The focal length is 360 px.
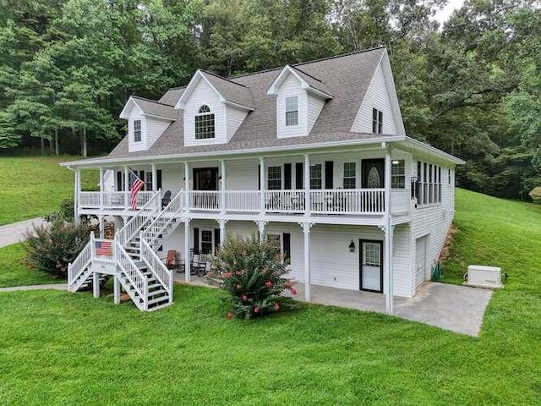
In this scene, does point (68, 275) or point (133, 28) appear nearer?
point (68, 275)

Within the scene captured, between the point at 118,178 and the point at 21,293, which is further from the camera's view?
the point at 118,178

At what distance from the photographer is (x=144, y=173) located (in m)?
19.2

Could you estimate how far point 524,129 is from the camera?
18.3 metres

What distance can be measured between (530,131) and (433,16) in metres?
18.4

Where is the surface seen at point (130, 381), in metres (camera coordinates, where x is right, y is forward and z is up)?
(-2.83, 7.23, -3.59)

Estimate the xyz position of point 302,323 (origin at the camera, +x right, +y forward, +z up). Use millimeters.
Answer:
(885, 10000, -3363)

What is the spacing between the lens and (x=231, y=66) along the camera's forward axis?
116 feet

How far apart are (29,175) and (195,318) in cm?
2741

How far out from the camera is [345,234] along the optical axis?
44.0 feet

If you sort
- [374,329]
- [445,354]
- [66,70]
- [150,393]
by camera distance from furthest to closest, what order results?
1. [66,70]
2. [374,329]
3. [445,354]
4. [150,393]

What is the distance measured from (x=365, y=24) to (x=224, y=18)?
15.0m

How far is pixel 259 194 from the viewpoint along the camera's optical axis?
1361 centimetres

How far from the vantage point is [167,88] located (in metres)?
38.1

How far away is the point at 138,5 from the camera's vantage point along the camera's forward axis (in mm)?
38594

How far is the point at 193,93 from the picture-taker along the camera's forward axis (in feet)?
54.3

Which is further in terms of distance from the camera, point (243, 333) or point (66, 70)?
point (66, 70)

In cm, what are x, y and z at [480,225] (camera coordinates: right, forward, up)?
(1184, 2019, -126)

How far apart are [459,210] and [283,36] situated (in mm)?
19970

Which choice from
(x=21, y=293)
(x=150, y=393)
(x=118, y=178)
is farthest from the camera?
(x=118, y=178)

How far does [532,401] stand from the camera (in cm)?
640

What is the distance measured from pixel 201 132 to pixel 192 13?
27288 mm

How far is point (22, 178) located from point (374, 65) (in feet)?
94.9
